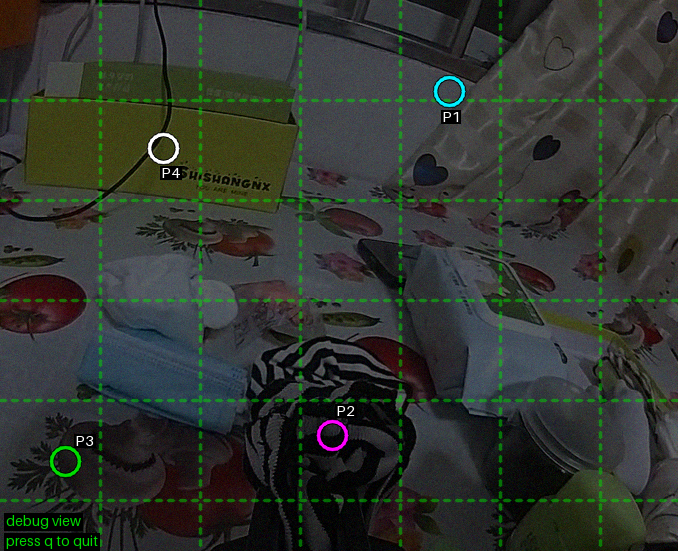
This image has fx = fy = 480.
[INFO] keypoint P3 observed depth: 185 millimeters
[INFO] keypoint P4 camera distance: 438 millimeters
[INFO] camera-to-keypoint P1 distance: 624 millimeters
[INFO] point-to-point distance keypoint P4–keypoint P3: 331 millimeters
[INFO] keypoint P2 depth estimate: 113 millimeters
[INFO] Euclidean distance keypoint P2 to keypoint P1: 610 millimeters
